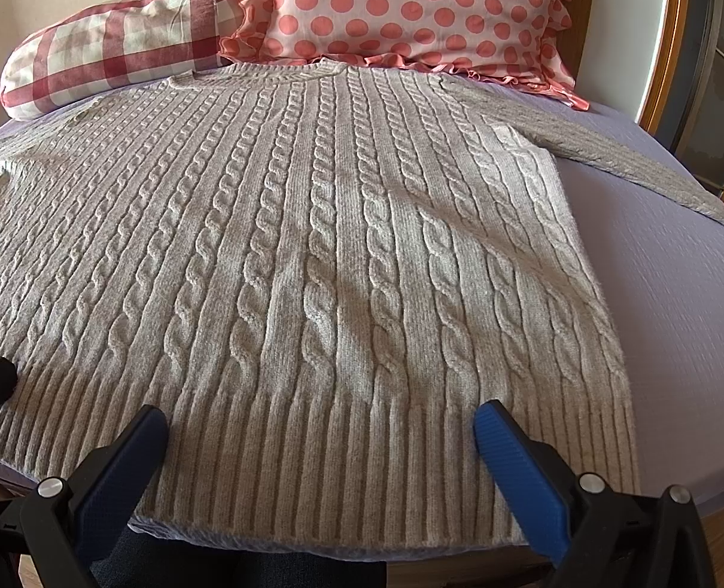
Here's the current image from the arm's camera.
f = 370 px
Guess how far point <497, 496> is from the lens. Use centimeters. Answer: 9.7 cm
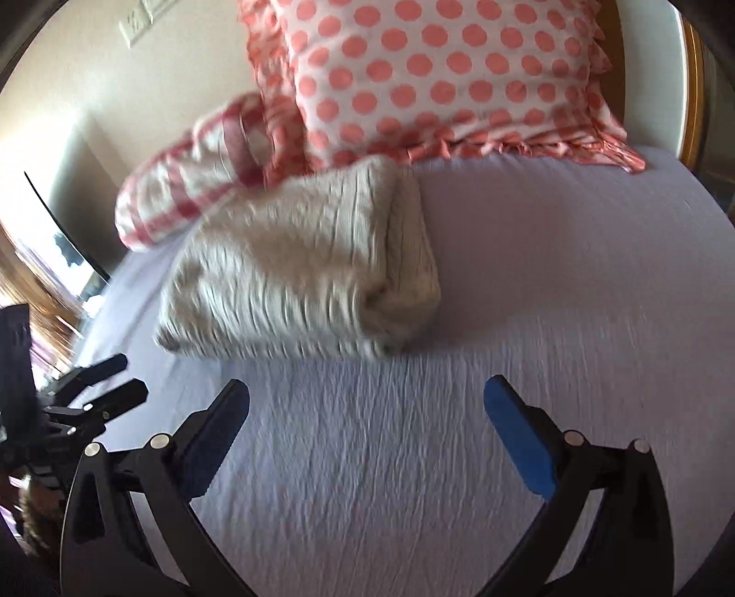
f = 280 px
Guess how far point <375, 346> is from the lens. Use centimeters. Answer: 14.9 cm
